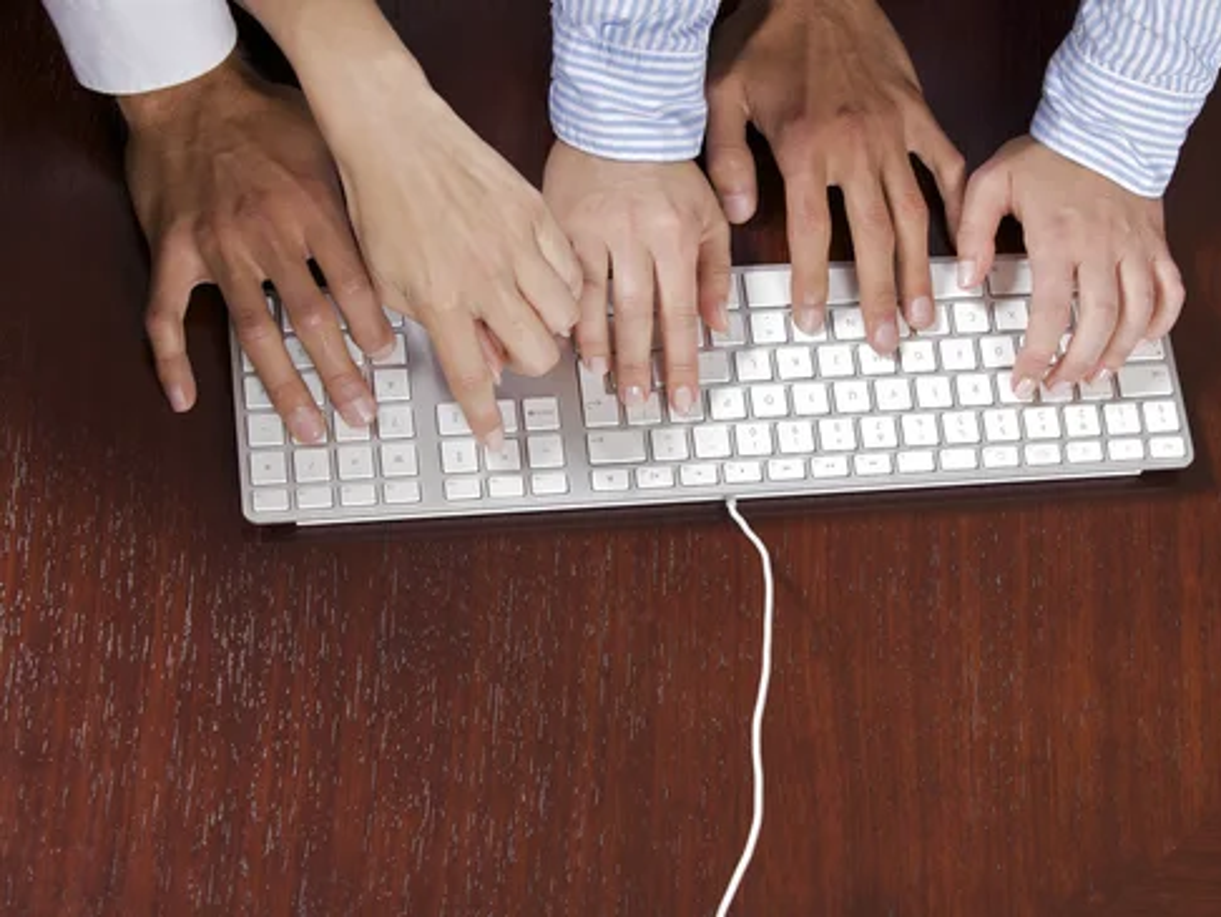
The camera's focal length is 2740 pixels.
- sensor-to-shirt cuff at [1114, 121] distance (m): 1.30
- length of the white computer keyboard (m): 0.43
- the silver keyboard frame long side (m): 0.42
